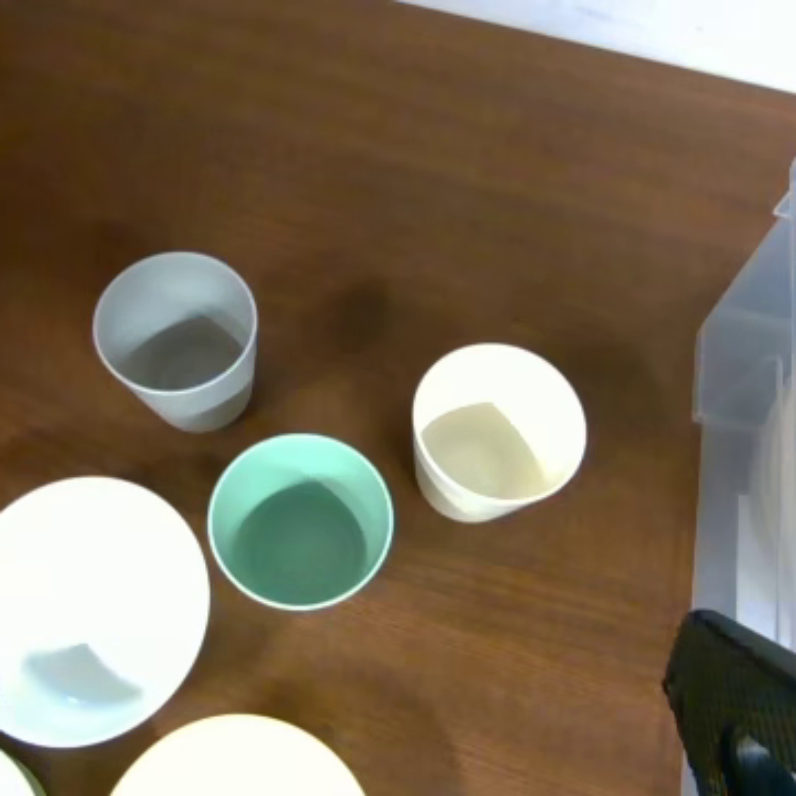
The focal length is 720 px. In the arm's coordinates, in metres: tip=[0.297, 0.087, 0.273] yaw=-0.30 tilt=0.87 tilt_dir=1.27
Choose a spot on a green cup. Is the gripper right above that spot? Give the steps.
Green cup: at (301, 500)
Spot straight below the gripper: (334, 698)
Gap right in the image ≈ -0.018 m
Gap up in the image ≈ 0.097 m
Image right, in the arm's axes = (cos(yaw), sin(yaw)) = (cos(-0.30), sin(-0.30)) = (0.955, -0.296)
Image up, in the arm's axes = (-sin(yaw), cos(yaw)) = (0.296, 0.955)
Move = gap right · image right + gap up · image up = -0.018 · (0.955, -0.296) + 0.097 · (0.296, 0.955) = (0.012, 0.098) m
New position = tip + move = (0.297, 0.087) + (0.012, 0.098) = (0.309, 0.185) m
Distance to move = √(0.012² + 0.098²) = 0.099 m
Lined up (within 0.02 m)? 0.099 ≥ 0.02, so no
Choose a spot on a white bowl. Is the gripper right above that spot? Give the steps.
White bowl: at (80, 593)
Spot straight below the gripper: (334, 698)
Gap right in the image ≈ -0.134 m
Gap up in the image ≈ 0.050 m
Image right, in the arm's axes = (cos(yaw), sin(yaw)) = (cos(-0.30), sin(-0.30)) = (0.955, -0.296)
Image up, in the arm's axes = (-sin(yaw), cos(yaw)) = (0.296, 0.955)
Move = gap right · image right + gap up · image up = -0.134 · (0.955, -0.296) + 0.050 · (0.296, 0.955) = (-0.113, 0.087) m
New position = tip + move = (0.297, 0.087) + (-0.113, 0.087) = (0.184, 0.174) m
Distance to move = √((-0.113)² + 0.087²) = 0.143 m
Lined up (within 0.02 m)? 0.143 ≥ 0.02, so no
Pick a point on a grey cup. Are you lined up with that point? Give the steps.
Grey cup: at (173, 317)
Spot straight below the gripper: (334, 698)
Gap right in the image ≈ -0.089 m
Gap up in the image ≈ 0.191 m
Image right, in the arm's axes = (cos(yaw), sin(yaw)) = (cos(-0.30), sin(-0.30)) = (0.955, -0.296)
Image up, in the arm's axes = (-sin(yaw), cos(yaw)) = (0.296, 0.955)
Move = gap right · image right + gap up · image up = -0.089 · (0.955, -0.296) + 0.191 · (0.296, 0.955) = (-0.028, 0.209) m
New position = tip + move = (0.297, 0.087) + (-0.028, 0.209) = (0.269, 0.296) m
Distance to move = √((-0.028)² + 0.209²) = 0.211 m
Lined up (within 0.02 m)? 0.211 ≥ 0.02, so no
